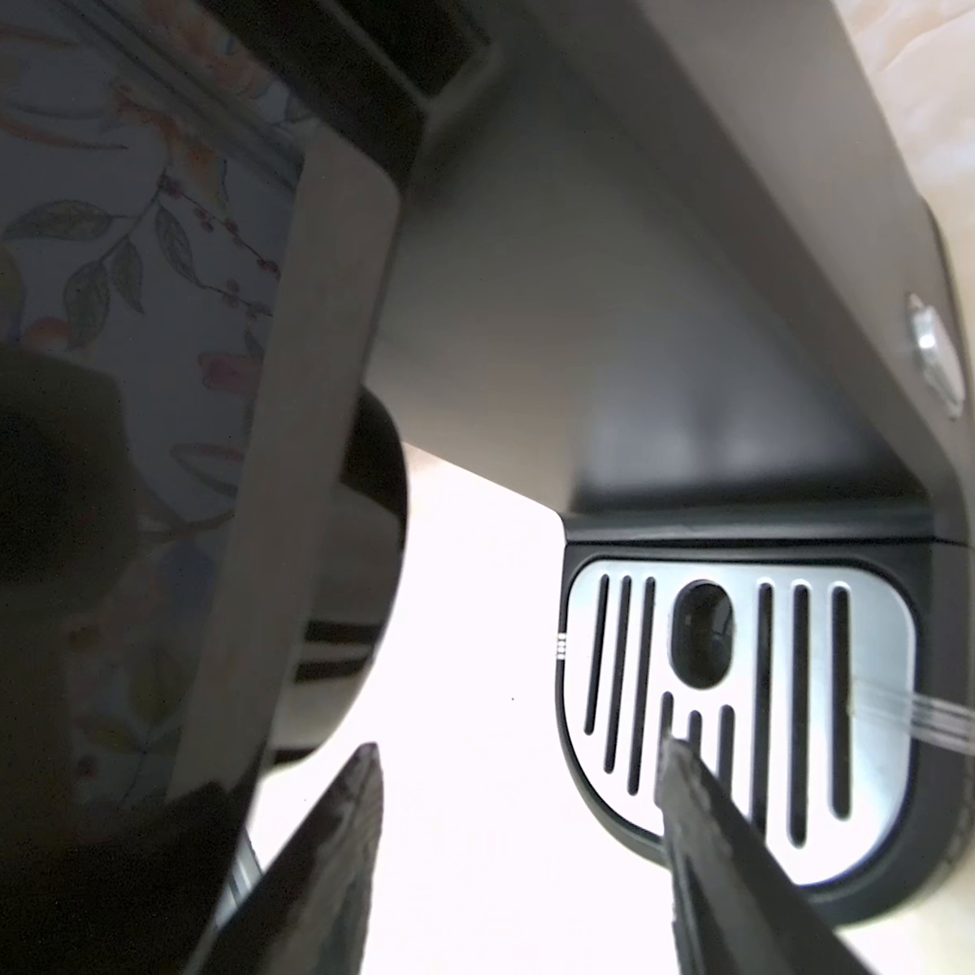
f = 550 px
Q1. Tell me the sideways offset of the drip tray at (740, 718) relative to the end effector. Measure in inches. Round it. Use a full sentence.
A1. The horizontal offset in the image from the tool tip to the drip tray at (740, 718) is 2in to the right.

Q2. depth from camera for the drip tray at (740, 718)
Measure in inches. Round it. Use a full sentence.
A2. In this image, the depth of the drip tray at (740, 718) is roughly 6in.

